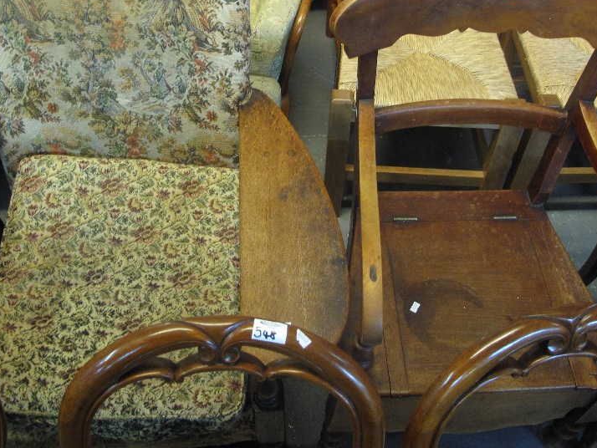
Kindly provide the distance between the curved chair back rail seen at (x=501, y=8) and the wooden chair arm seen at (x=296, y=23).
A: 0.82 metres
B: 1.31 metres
A
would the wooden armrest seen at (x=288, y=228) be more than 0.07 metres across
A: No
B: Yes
B
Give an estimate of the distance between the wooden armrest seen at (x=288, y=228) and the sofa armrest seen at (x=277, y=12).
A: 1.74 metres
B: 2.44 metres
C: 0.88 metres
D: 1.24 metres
C
